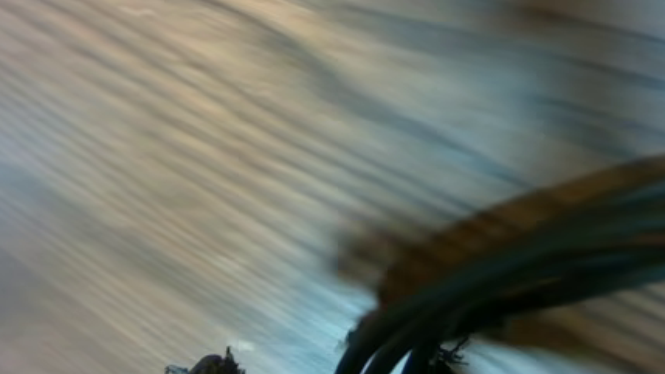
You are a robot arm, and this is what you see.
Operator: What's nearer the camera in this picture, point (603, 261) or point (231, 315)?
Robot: point (603, 261)
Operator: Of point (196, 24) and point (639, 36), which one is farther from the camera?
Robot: point (196, 24)
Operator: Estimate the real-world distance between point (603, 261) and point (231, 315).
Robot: 0.087 meters
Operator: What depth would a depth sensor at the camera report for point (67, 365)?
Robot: 0.164 meters
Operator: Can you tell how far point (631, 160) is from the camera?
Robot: 0.085 meters
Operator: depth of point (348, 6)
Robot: 0.100 meters
